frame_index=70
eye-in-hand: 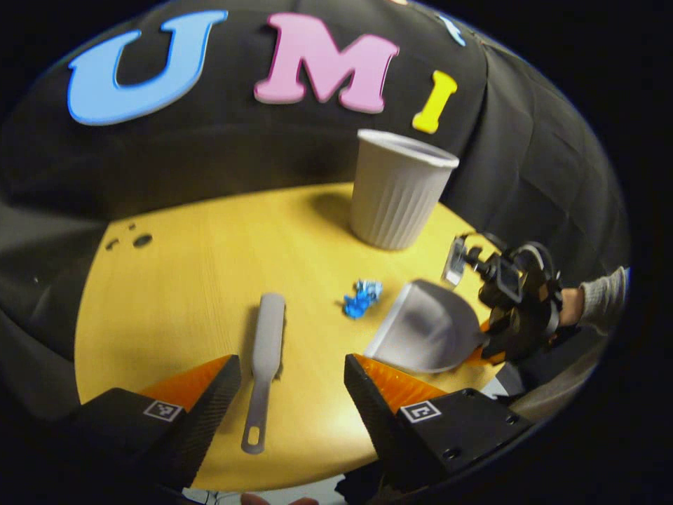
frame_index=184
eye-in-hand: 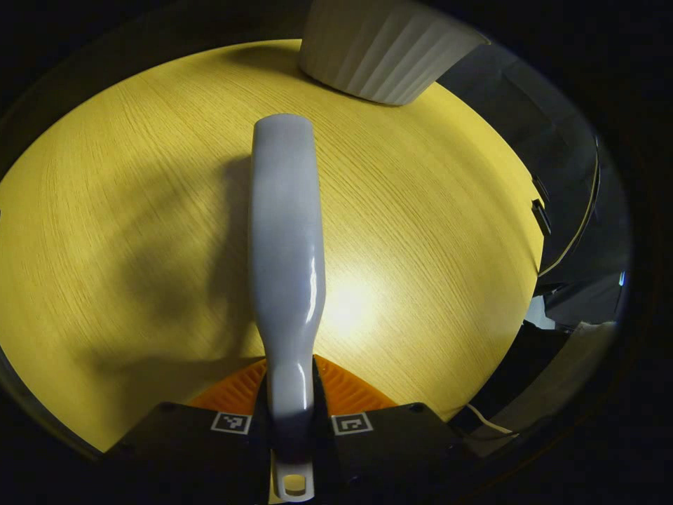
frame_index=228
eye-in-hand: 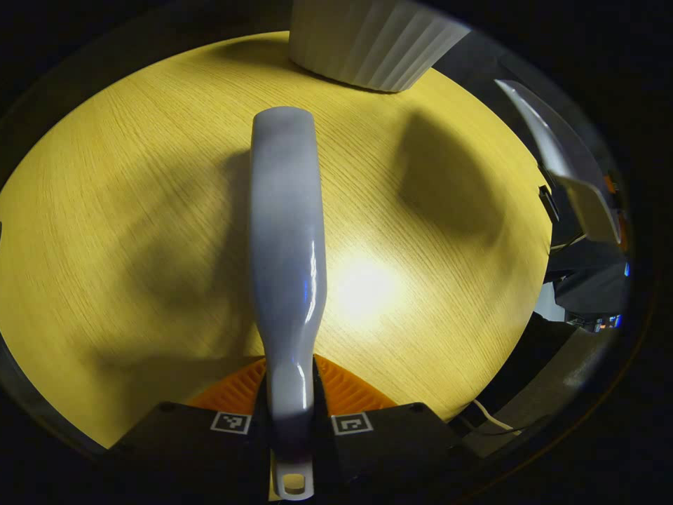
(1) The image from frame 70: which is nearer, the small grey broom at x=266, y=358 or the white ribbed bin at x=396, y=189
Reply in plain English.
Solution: That's the small grey broom.
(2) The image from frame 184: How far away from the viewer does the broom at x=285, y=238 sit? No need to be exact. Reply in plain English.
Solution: Maybe 9 cm.
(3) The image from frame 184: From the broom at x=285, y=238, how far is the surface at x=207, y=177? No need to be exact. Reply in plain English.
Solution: It comes to 9 cm.
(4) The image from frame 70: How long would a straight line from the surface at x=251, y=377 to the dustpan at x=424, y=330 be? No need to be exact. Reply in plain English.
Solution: Around 30 cm.
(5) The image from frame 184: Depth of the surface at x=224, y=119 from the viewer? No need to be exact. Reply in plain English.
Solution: Looks like 14 cm.
